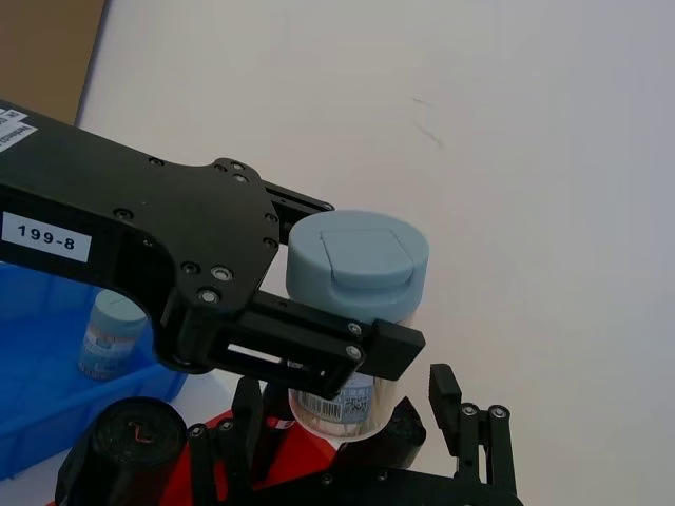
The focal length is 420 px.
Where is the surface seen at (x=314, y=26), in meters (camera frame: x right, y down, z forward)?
(-0.023, -0.261, 0.474)

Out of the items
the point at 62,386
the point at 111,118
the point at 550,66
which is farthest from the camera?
the point at 111,118

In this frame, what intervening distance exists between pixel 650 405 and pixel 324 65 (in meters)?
0.454

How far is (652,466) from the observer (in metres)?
0.340

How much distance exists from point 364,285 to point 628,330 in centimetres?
33.1

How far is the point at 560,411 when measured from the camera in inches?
14.68

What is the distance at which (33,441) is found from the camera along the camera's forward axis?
302 millimetres

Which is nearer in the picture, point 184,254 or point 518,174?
point 184,254

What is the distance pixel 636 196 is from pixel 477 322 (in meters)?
0.170

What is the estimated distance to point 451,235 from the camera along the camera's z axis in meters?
0.412

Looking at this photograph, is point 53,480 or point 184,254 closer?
point 184,254

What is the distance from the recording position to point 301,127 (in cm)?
49.4

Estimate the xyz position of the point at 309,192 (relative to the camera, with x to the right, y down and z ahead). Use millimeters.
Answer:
(-30, -73, 494)

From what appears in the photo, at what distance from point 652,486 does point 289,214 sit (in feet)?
1.292

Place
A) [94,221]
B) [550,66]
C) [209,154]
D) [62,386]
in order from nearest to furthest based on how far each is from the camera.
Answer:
[94,221] < [550,66] < [62,386] < [209,154]

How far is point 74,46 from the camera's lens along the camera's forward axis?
0.669m

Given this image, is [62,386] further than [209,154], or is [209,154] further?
[209,154]

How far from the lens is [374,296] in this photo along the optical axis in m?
0.118

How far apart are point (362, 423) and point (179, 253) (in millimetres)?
86

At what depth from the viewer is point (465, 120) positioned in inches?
15.61

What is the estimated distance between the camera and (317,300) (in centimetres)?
11.9

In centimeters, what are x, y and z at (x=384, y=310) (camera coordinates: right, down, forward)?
(1.4, 1.6, 12.0)

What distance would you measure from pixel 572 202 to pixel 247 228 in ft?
1.079
